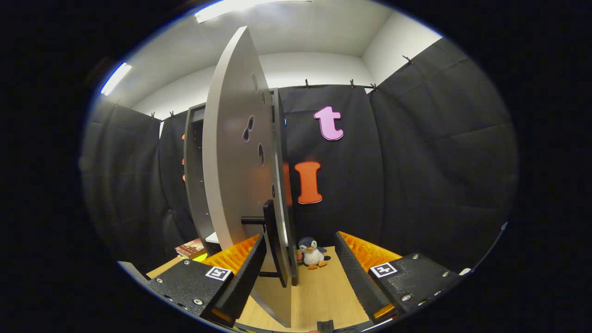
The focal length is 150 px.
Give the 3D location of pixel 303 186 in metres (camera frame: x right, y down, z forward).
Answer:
(0.019, 0.101, 0.980)

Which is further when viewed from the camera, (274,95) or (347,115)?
(347,115)

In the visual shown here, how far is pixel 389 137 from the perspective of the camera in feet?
2.859

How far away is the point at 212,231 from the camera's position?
0.545m

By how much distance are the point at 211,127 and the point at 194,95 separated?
1.600 meters

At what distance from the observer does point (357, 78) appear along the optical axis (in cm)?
119.1

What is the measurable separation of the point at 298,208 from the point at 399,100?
107.2cm

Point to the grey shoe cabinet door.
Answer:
[231,162]

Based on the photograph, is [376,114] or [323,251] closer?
[323,251]

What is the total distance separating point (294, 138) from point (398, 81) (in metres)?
0.866

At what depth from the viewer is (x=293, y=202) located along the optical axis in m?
0.988

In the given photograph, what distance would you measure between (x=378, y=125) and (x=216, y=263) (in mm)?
1174

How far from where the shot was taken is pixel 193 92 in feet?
3.470

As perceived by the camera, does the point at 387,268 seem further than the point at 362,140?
No

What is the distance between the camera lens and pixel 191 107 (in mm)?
448

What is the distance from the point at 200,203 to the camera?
0.518m

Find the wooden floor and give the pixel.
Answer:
(319, 291)

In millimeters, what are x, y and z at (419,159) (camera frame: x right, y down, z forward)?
(677, -87, 669)

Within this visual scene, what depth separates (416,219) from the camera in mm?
676
